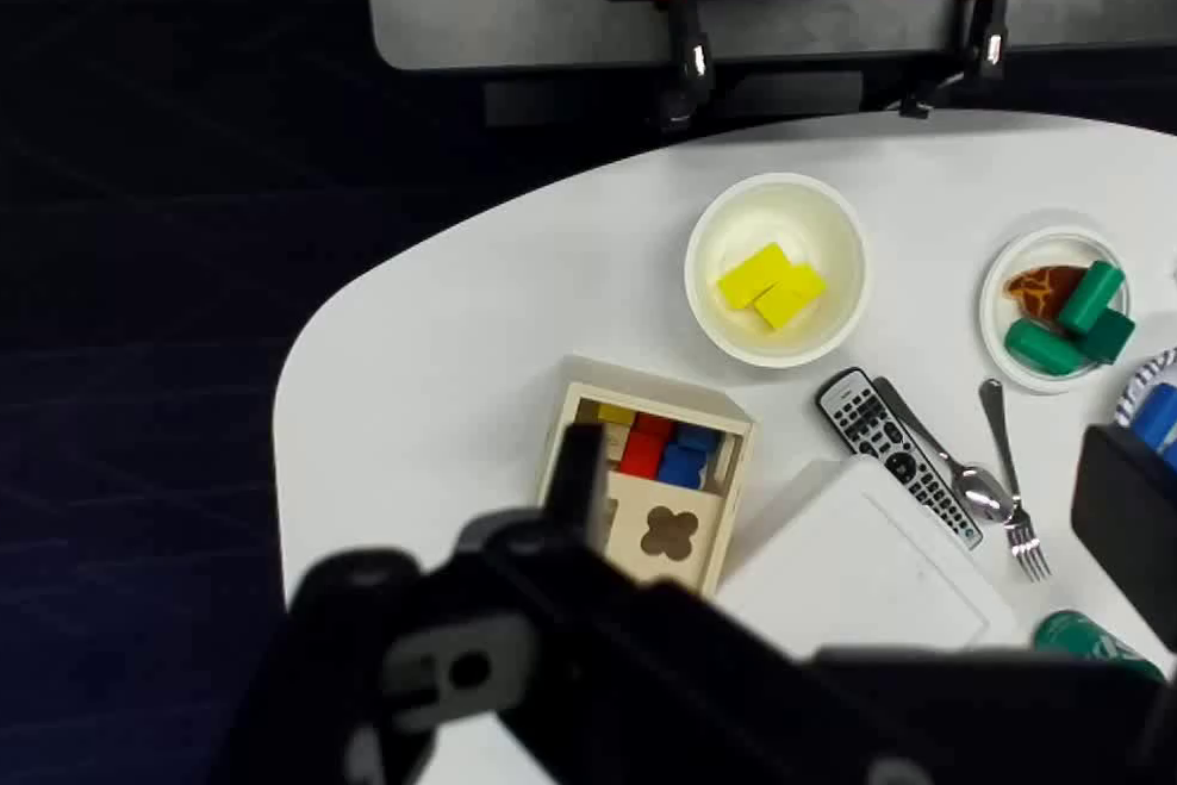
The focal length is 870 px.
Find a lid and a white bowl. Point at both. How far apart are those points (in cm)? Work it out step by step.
Lid: pixel (630, 542), depth ~ 66.4 cm
White bowl: pixel (822, 226), depth ~ 71.6 cm
Gap in the image plane ~ 29.2 cm
Depth gap = 71.6 - 66.4 = 5.2 cm
Distance = sqrt(gap in the image plane**2 + depth gap**2) = sqrt(29.2**2 + 5.2**2) = 29.7 cm
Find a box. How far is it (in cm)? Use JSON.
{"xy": [670, 387], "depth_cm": 70.6}
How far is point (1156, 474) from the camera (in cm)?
13.5
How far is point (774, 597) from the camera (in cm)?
69.5
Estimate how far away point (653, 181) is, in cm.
71.4
